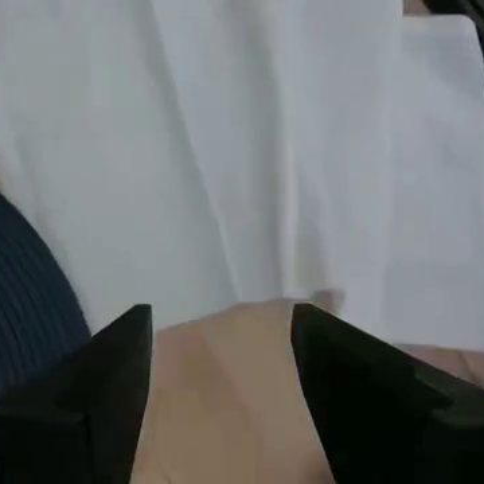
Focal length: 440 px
- How far off are the gripper fingertips from the white napkin at column 191, row 116?
A) 7.3in
B) 13.6in
C) 25.2in
- A) 7.3in
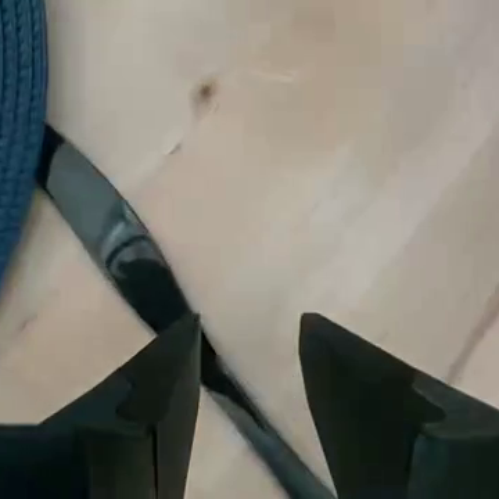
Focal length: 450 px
- How far off are the gripper fingertips from the thin shiny knife?
A) 11.1in
B) 3.0in
C) 5.8in
- B) 3.0in
